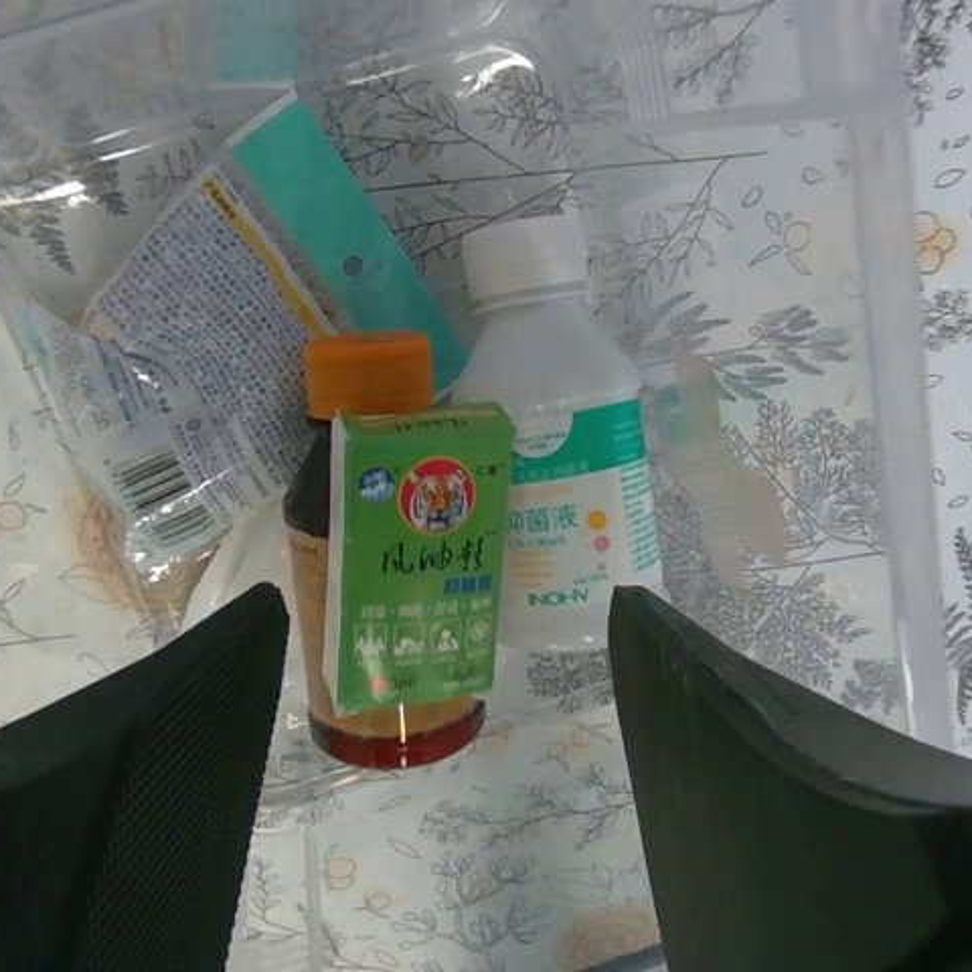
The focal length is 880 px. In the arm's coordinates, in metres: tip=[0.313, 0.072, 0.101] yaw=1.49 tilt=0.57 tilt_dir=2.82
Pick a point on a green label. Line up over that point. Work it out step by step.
Green label: pixel (422, 464)
Going straight down, the gripper lands at: (431, 554)
Gap right in the image: about -0.001 m
Gap up in the image: about 0.018 m
Image right, in the arm's axes = (cos(yaw), sin(yaw)) = (cos(1.49), sin(1.49)) = (0.081, 0.997)
Image up, in the arm's axes = (-sin(yaw), cos(yaw)) = (-0.997, 0.081)
Move = gap right * image right + gap up * image up = -0.001 * (0.081, 0.997) + 0.018 * (-0.997, 0.081) = (-0.018, 0.000) m
New position = tip + move = (0.313, 0.072) + (-0.018, 0.000) = (0.295, 0.072) m
Distance to move = sqrt((-0.018)^2 + 0.000^2) = 0.018 m
Lined up already (within 0.02 m)? 0.018 < 0.02, so yes
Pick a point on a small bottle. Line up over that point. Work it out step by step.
Small bottle: pixel (369, 369)
Going straight down, the gripper lands at: (431, 554)
Gap right in the image: about -0.009 m
Gap up in the image: about 0.030 m
Image right, in the arm's axes = (cos(yaw), sin(yaw)) = (cos(1.49), sin(1.49)) = (0.081, 0.997)
Image up, in the arm's axes = (-sin(yaw), cos(yaw)) = (-0.997, 0.081)
Move = gap right * image right + gap up * image up = -0.009 * (0.081, 0.997) + 0.030 * (-0.997, 0.081) = (-0.031, -0.007) m
New position = tip + move = (0.313, 0.072) + (-0.031, -0.007) = (0.282, 0.065) m
Distance to move = sqrt((-0.031)^2 + (-0.007)^2) = 0.032 m
Lined up already (within 0.02 m)? 0.032 >= 0.02, so no
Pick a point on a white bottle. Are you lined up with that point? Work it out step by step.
White bottle: pixel (547, 365)
Going straight down, the gripper lands at: (431, 554)
Gap right in the image: about 0.031 m
Gap up in the image: about 0.030 m
Image right, in the arm's axes = (cos(yaw), sin(yaw)) = (cos(1.49), sin(1.49)) = (0.081, 0.997)
Image up, in the arm's axes = (-sin(yaw), cos(yaw)) = (-0.997, 0.081)
Move = gap right * image right + gap up * image up = 0.031 * (0.081, 0.997) + 0.030 * (-0.997, 0.081) = (-0.027, 0.033) m
New position = tip + move = (0.313, 0.072) + (-0.027, 0.033) = (0.286, 0.105) m
Distance to move = sqrt((-0.027)^2 + 0.033^2) = 0.043 m
Lined up (within 0.02 m)? 0.043 >= 0.02, so no
